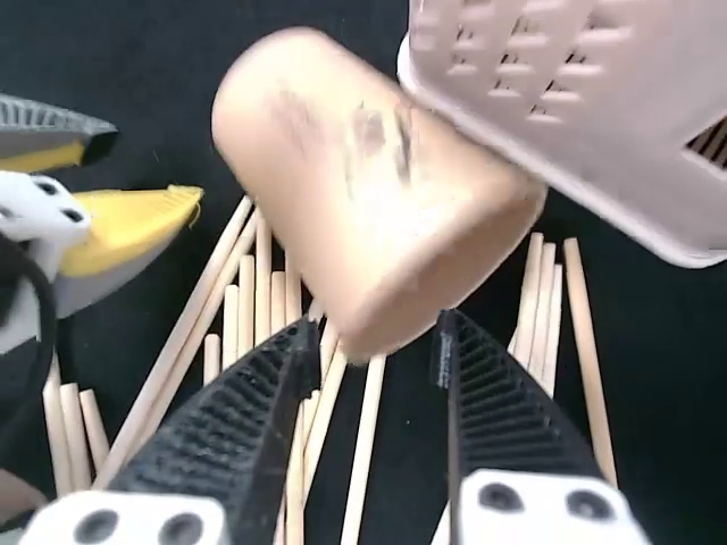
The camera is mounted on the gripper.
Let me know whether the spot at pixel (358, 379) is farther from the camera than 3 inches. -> Yes.
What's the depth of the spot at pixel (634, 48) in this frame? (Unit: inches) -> Roughly 4.7 inches.
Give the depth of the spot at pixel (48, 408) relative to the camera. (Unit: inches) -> Roughly 7.4 inches.
